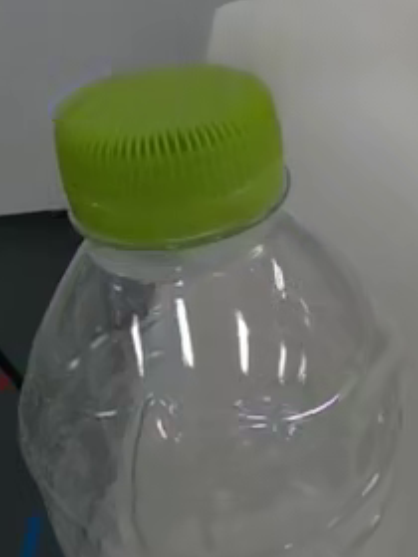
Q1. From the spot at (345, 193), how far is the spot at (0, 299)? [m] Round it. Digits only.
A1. 1.37

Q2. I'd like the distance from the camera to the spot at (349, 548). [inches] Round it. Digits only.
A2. 11

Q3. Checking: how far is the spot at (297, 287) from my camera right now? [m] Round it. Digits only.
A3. 0.41

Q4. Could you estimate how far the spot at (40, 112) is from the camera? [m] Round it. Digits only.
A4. 1.84

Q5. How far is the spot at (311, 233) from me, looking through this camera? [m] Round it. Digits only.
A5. 0.46

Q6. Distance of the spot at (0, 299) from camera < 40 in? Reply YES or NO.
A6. NO

